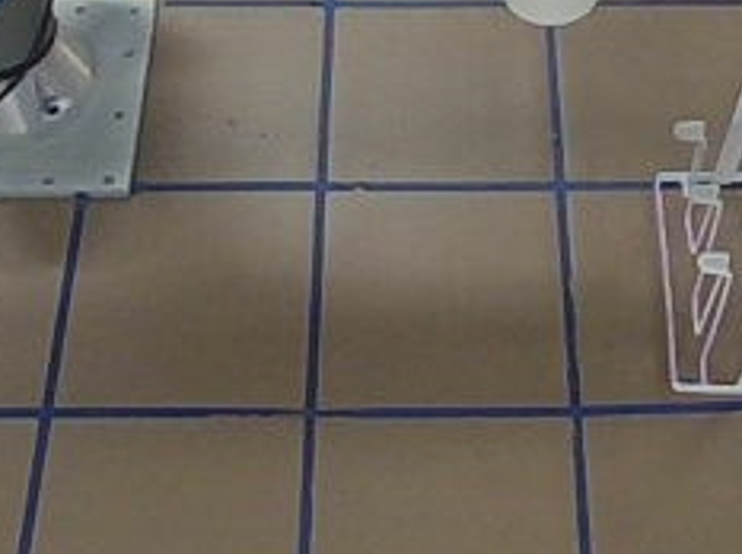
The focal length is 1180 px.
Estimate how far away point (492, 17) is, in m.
1.293
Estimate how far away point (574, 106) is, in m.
1.229
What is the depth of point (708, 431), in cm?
105.3
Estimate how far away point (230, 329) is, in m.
1.109
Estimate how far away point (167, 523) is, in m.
1.014
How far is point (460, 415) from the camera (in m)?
1.061
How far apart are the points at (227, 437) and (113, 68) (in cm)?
43.1
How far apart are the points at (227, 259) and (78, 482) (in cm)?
25.1
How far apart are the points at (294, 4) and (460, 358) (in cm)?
46.3
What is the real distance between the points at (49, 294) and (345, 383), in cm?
30.1
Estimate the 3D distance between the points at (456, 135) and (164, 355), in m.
0.371
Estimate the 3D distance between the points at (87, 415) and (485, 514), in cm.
37.0
